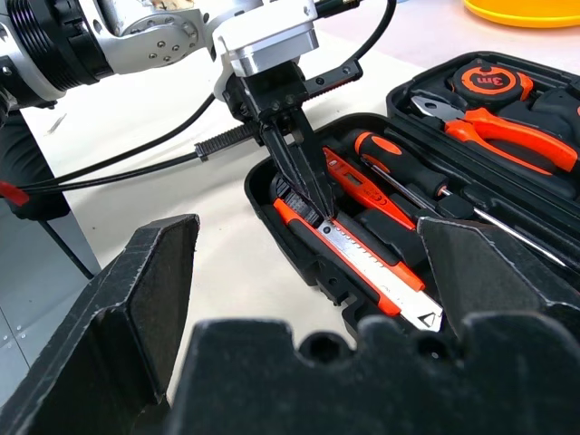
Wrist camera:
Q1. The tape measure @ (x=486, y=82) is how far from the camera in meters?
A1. 0.313

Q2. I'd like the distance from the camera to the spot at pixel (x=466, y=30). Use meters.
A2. 0.433

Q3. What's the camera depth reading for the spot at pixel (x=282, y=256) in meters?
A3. 0.257

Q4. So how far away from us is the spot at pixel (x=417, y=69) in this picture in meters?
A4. 0.389

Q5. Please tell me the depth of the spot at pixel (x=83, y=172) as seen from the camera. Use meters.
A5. 0.347

